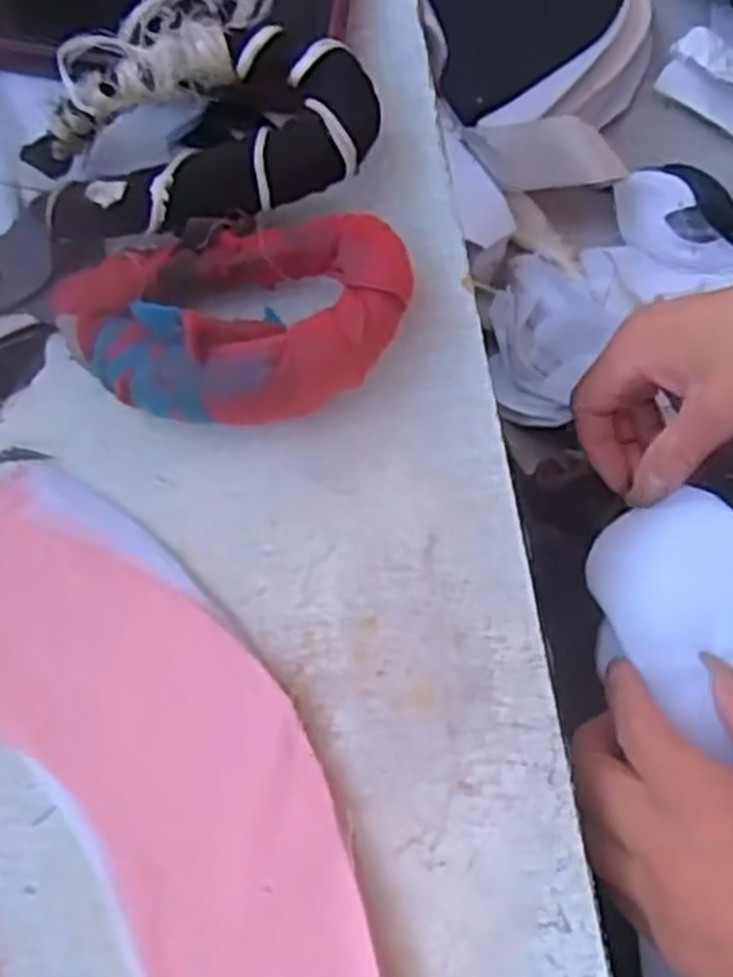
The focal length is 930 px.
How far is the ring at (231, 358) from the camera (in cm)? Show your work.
Edges: (71, 352), (414, 275)
True size ~ 11.3 cm
Size in pixels = sqrt((414 - 71)**2 + (352 - 275)**2) = 352 px
Depth = focal length * true size / size in pixels = 930 * 11.3 / 352 = 29.9 cm
